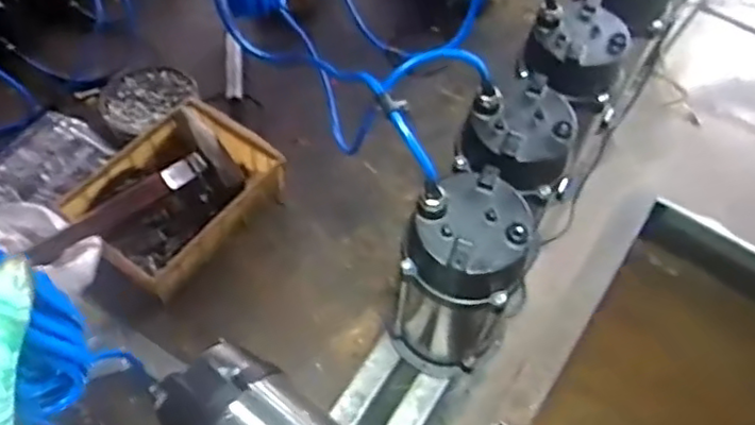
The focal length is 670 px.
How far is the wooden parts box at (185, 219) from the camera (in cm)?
87.0
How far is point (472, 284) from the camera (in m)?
0.672
